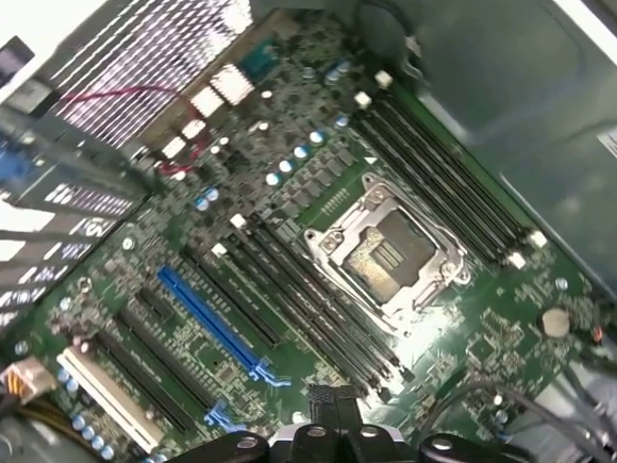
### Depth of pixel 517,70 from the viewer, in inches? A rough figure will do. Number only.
8

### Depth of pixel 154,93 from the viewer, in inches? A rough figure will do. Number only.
9

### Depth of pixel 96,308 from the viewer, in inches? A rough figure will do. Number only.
11

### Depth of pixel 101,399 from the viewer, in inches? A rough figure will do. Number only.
11

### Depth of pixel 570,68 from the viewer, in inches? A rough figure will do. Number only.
7

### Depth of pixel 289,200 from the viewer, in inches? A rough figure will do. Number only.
11

